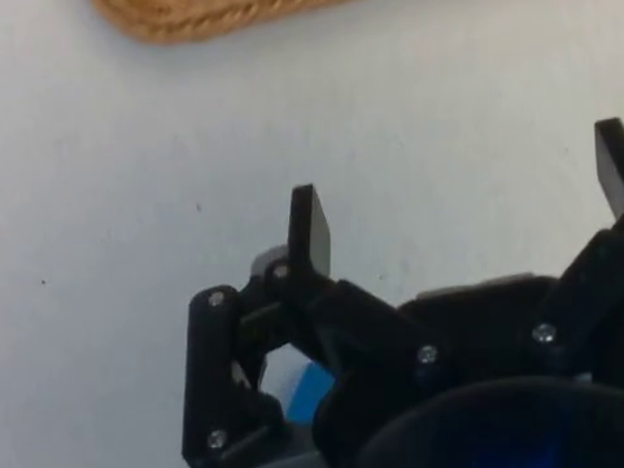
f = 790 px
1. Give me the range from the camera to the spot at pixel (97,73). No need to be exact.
45 cm
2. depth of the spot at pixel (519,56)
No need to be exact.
44 cm
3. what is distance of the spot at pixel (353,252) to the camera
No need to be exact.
49 cm
